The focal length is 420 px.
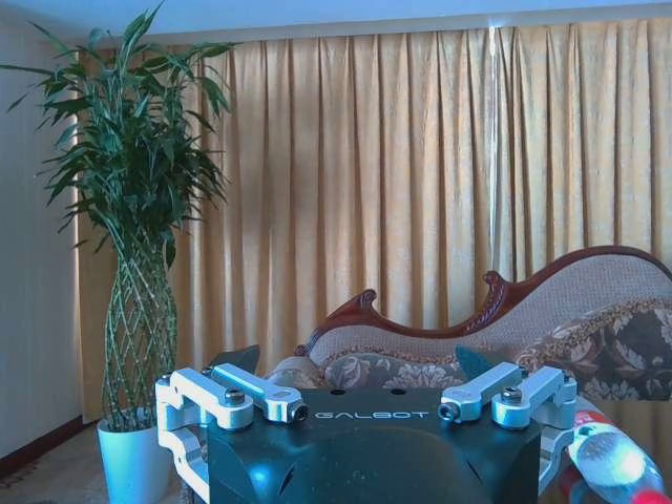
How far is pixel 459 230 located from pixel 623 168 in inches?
39.29

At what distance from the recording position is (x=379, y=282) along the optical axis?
2427 millimetres

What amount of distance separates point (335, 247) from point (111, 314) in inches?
48.11

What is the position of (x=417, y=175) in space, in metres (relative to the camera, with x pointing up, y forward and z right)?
(0.477, 2.406, 0.462)

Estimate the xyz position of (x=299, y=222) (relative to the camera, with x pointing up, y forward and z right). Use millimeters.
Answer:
(214, 2476, -228)

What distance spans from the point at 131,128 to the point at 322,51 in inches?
50.14

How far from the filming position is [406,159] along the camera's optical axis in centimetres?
240.3

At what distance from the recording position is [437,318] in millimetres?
2411

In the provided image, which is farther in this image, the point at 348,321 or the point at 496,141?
the point at 496,141

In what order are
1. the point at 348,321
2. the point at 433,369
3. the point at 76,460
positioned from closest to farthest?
the point at 433,369 < the point at 348,321 < the point at 76,460

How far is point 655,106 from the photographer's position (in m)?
2.32

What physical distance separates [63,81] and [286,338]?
5.606 feet

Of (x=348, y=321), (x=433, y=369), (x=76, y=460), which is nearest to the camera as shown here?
(x=433, y=369)

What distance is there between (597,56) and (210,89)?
2.17 meters

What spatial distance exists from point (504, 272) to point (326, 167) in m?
1.20

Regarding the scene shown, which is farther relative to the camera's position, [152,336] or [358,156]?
[358,156]

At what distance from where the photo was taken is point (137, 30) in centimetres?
164.8

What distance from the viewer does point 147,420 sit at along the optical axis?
183.0cm

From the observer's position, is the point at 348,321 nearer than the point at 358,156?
Yes

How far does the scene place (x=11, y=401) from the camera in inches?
81.80

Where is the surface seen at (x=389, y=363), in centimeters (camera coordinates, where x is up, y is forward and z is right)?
(-41.8, 162.8, 20.1)

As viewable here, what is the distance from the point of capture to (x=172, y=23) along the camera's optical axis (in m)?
2.19

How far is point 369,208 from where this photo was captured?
2.43 metres
